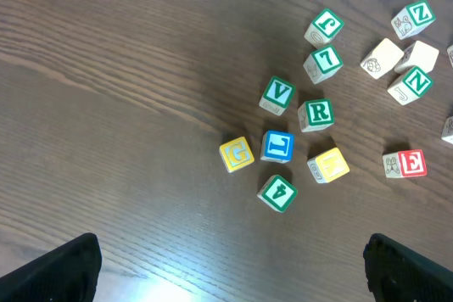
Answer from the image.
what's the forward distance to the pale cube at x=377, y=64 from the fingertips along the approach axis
Close to 27.6 centimeters.
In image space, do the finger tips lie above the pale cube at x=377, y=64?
No.
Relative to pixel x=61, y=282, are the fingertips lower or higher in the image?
The fingertips are higher in the image.
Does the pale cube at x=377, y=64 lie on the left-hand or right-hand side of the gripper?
I'm going with right.
